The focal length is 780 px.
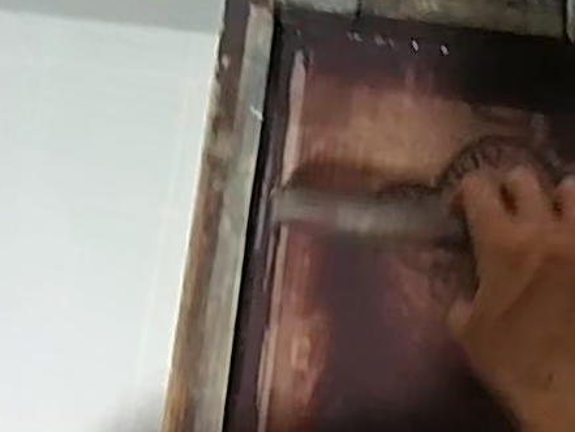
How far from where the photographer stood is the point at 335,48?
22.31 inches

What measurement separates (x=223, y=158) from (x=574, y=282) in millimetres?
230

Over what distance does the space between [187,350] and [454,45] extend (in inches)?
11.10

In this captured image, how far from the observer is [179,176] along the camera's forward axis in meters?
0.54

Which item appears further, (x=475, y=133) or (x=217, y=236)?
(x=475, y=133)

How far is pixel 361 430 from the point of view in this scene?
1.639 ft

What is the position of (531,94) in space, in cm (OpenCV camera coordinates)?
(17.1, -8.5, 55.5)

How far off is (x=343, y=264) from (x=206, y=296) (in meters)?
0.10

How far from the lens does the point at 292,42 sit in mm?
572

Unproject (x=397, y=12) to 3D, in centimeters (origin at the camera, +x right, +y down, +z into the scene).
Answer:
(7.6, -14.0, 54.7)

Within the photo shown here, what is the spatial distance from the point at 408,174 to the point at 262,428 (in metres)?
0.20

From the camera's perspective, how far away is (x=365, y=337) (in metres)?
0.52

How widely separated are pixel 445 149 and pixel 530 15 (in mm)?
107

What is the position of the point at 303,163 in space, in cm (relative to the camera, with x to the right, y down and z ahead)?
(1.1, -3.6, 54.9)

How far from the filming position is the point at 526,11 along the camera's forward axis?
548mm

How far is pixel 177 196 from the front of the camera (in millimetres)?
539

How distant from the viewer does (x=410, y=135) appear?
556 millimetres

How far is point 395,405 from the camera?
0.50 meters

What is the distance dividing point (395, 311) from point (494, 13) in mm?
217
